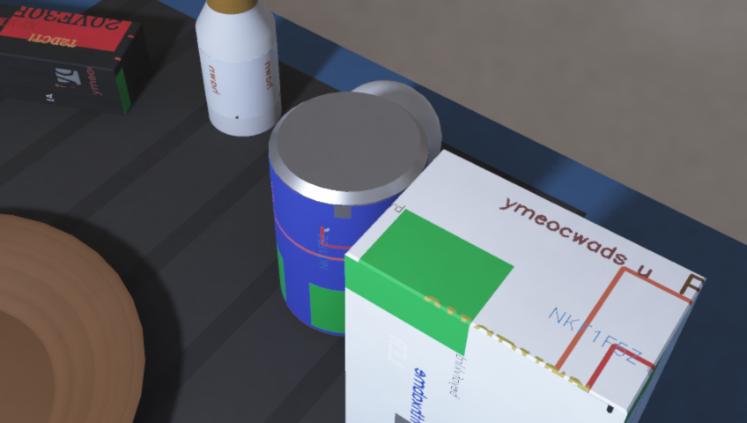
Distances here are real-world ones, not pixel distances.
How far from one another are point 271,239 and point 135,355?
112mm

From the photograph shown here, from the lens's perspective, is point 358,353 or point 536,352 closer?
point 536,352

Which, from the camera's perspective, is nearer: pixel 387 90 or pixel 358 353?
pixel 358 353

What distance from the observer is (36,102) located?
59.7cm

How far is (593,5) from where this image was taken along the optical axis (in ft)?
6.99

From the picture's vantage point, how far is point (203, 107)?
597 millimetres

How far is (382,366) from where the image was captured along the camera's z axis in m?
0.34

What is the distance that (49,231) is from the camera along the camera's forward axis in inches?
19.45

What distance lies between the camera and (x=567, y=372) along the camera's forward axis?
0.28 metres

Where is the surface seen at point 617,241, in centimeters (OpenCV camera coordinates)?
(8.4, 1.0, 31.5)

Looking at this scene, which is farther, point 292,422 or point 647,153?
point 647,153

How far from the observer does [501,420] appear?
12.49 inches

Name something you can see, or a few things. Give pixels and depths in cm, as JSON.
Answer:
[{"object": "can", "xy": [336, 191], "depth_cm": 40.0}]

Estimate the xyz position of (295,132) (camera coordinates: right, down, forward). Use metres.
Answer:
(-0.036, -0.036, 0.424)

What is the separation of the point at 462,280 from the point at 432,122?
0.735 ft

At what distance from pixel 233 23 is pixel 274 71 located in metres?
0.05

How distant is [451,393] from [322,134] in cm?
14.9

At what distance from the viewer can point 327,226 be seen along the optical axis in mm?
413
